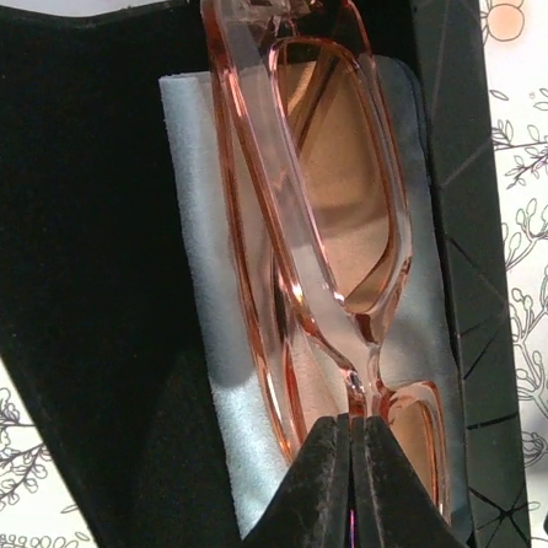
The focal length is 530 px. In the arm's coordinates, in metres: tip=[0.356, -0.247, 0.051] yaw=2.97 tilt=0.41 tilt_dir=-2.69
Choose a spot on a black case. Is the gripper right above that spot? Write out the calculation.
Black case: pixel (21, 87)
Spot straight below the gripper: (328, 409)
Offset right in the image ≈ -0.051 m
Offset up in the image ≈ 0.064 m
Image right, in the arm's axes = (cos(yaw), sin(yaw)) = (cos(2.97), sin(2.97)) = (-0.985, 0.171)
Image up, in the arm's axes = (-sin(yaw), cos(yaw)) = (-0.171, -0.985)
Move = offset right × image right + offset up × image up = -0.051 × (-0.985, 0.171) + 0.064 × (-0.171, -0.985) = (0.039, -0.072) m
Goal = tip + move = (0.356, -0.247) + (0.039, -0.072) = (0.395, -0.319) m
Distance to move = √(0.039² + (-0.072)²) = 0.082 m
Lined up (within 0.02 m)? 0.082 ≥ 0.02, so no
